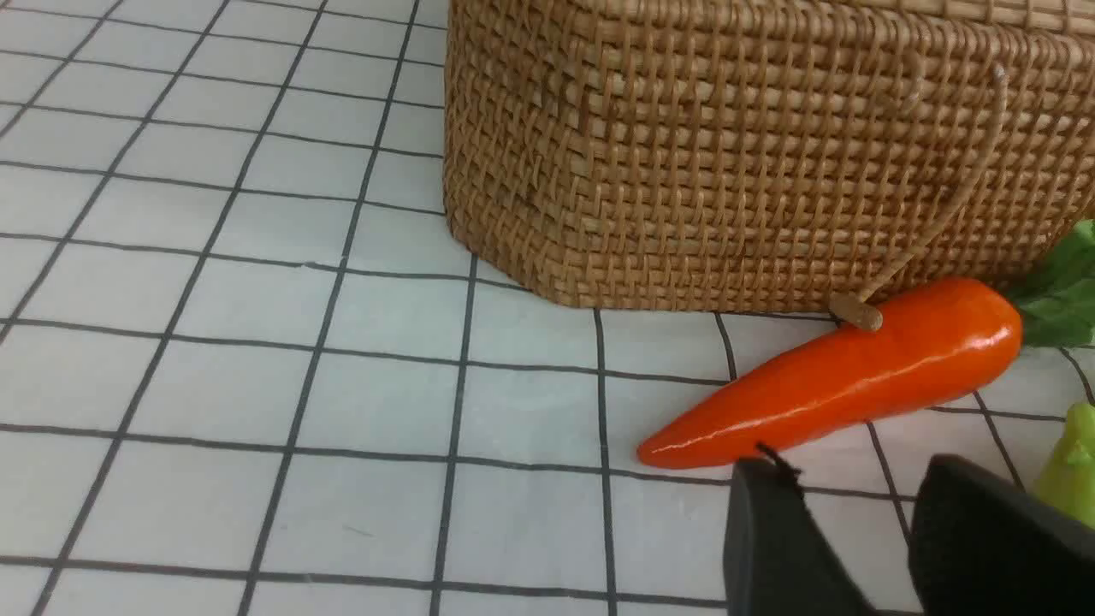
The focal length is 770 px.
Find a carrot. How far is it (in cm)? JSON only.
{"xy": [861, 375], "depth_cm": 25.4}
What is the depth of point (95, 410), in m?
0.233
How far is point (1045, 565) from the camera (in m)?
0.089
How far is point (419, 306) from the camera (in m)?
0.281
